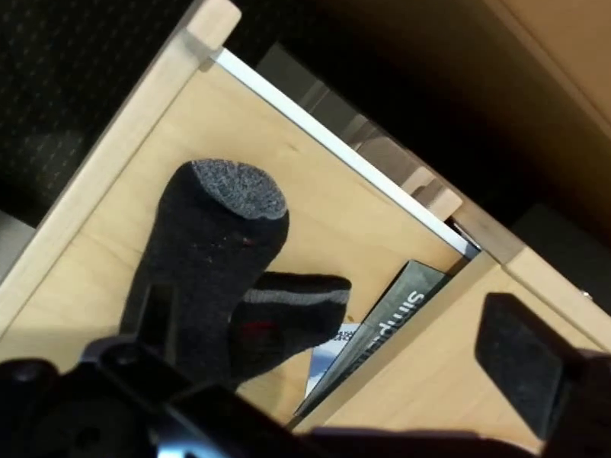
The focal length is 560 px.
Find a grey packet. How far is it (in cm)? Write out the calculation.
Pixel: (384, 323)
Edge pixels: (308, 390), (432, 267)
Apparent size = sqrt((432 - 308)^2 + (390 - 267)^2) = 175 px
Actual size ≈ 13.2 cm
Depth = focal length * actual size / apparent size = 560 * 13.2 / 175 = 42.2 cm
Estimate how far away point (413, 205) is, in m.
0.358
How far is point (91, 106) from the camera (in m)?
1.056
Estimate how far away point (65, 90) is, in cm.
103.4
